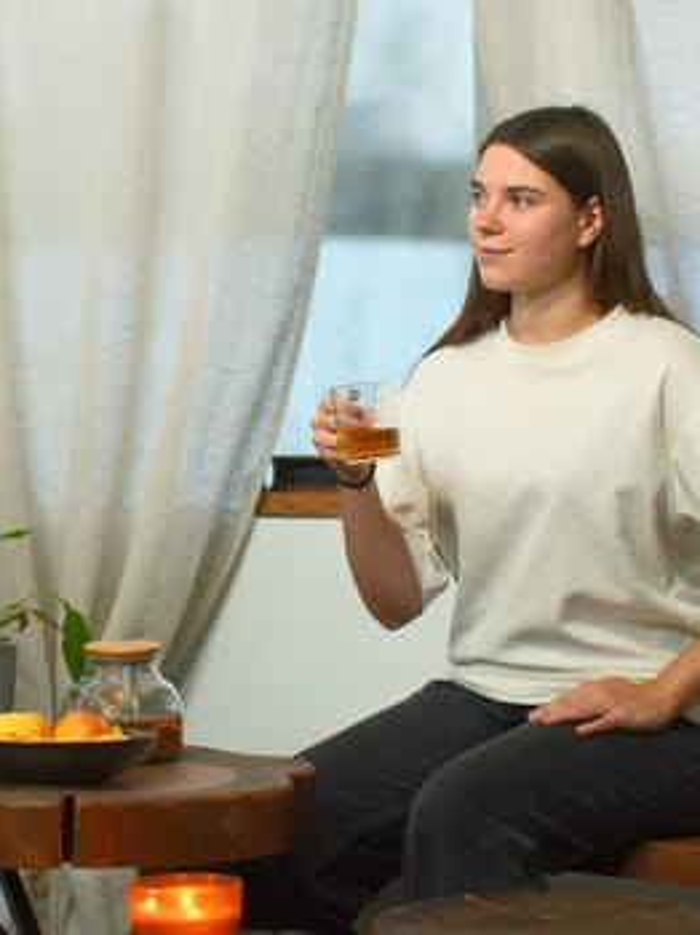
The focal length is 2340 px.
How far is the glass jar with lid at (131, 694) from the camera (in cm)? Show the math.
Endpoints: (62, 703), (185, 703)
Physical size: about 14.8 cm
Apparent size = 185 - 62 = 123 px
Depth = focal length * physical size / apparent size = 2340 * 14.8 / 123 = 281.6 cm
